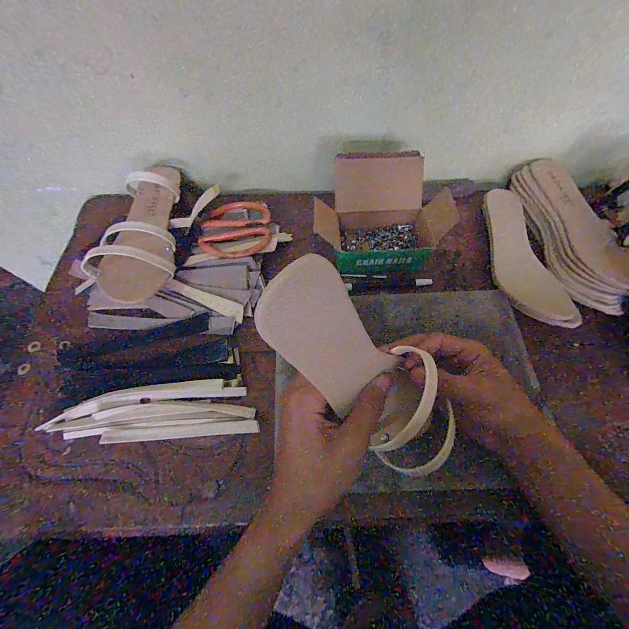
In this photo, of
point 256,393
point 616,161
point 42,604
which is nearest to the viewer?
point 42,604

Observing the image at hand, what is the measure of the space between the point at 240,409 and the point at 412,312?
24.3 cm

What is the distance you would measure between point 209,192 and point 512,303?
41.6 cm

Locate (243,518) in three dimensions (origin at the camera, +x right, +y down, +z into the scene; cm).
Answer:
(-7.0, 20.0, 28.6)

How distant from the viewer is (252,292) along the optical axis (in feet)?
1.223

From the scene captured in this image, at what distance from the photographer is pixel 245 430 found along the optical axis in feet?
1.015

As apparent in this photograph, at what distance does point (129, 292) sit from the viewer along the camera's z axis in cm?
34.4

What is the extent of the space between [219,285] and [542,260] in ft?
1.400

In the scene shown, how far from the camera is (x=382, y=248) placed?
1.343 feet

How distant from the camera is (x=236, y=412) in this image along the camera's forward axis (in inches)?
12.29

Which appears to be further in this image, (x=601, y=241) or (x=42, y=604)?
(x=601, y=241)

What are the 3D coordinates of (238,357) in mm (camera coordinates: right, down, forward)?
(-89, 50, 342)

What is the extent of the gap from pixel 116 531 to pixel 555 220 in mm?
597

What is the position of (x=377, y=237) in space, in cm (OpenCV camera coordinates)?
(8.9, -10.8, 41.1)

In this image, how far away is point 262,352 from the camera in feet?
1.153

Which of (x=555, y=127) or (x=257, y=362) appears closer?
(x=257, y=362)

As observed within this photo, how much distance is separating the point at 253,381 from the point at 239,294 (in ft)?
0.373

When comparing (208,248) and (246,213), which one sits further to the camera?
(246,213)

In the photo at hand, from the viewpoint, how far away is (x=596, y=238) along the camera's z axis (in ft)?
1.171

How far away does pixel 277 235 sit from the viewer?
399mm

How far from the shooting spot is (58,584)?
0.191 meters

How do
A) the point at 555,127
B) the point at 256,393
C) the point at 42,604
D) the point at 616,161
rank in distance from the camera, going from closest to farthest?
1. the point at 42,604
2. the point at 256,393
3. the point at 616,161
4. the point at 555,127

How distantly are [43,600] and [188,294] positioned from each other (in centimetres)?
27.5
